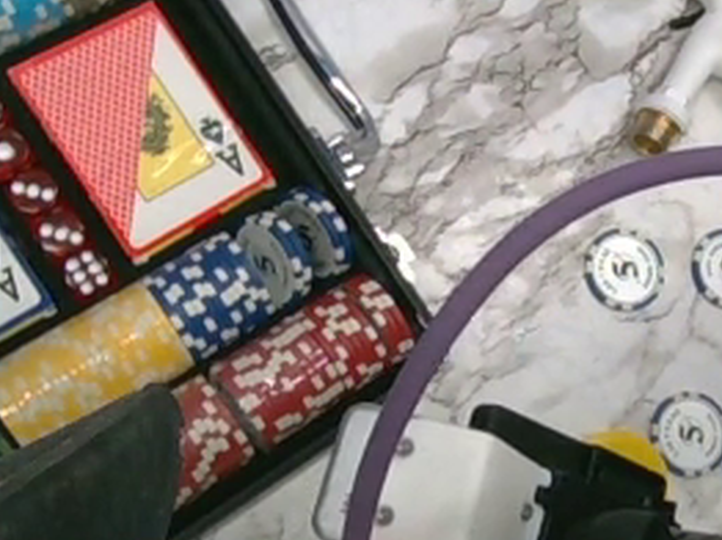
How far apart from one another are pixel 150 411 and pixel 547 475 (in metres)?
0.213

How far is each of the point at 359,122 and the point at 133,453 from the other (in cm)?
36.2

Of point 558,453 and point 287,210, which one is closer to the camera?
point 558,453

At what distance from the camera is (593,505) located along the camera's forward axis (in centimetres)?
35.5

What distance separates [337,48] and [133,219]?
12.8 centimetres

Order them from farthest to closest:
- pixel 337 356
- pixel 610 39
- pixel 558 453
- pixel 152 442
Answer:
1. pixel 610 39
2. pixel 337 356
3. pixel 558 453
4. pixel 152 442

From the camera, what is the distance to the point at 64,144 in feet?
1.476

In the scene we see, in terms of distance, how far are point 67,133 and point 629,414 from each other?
0.886 feet

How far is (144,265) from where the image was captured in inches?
17.52

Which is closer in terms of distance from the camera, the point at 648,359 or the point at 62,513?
the point at 62,513

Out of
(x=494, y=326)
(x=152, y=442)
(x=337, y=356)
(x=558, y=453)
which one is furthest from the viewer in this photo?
(x=494, y=326)

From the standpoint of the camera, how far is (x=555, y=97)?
518mm

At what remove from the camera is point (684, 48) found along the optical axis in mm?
517

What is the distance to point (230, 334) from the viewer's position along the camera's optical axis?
433 mm

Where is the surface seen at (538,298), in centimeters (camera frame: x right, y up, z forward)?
(8.3, -1.4, 49.5)

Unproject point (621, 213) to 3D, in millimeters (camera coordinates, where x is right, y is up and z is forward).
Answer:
(126, 27, 510)

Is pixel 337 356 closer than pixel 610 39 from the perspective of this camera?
Yes

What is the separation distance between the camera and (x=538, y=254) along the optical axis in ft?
1.641

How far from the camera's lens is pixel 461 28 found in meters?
0.519

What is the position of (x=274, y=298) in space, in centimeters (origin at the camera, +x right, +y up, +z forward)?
(-3.3, -1.2, 45.0)

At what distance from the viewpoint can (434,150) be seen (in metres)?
0.503

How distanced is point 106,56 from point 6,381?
137 millimetres
